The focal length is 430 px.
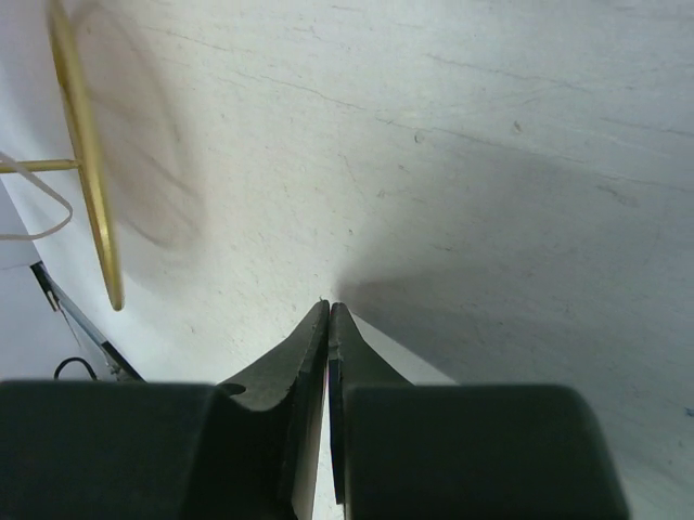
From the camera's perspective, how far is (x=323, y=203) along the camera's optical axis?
0.448ft

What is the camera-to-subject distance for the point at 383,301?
13.9 cm

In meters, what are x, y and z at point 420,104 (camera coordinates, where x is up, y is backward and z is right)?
(0.038, -0.098, 0.017)

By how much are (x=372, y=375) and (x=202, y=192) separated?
5.34 inches

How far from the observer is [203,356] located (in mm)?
301

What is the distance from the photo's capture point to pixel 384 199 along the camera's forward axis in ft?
0.390

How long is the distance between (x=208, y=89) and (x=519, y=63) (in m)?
0.111

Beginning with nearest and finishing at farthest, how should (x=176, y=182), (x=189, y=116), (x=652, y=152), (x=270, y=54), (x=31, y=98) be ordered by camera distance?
(x=652, y=152) < (x=270, y=54) < (x=189, y=116) < (x=176, y=182) < (x=31, y=98)

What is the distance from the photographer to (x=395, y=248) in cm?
12.4

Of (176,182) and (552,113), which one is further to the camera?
(176,182)

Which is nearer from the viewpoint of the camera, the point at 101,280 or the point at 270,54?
the point at 270,54

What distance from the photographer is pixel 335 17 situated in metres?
0.102

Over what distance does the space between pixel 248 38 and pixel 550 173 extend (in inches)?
3.74

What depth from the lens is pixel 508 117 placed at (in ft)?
0.282

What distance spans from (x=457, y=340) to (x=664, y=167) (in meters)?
0.069

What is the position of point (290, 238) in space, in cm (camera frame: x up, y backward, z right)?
(1.0, -15.9, -2.1)

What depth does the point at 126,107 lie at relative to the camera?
201mm
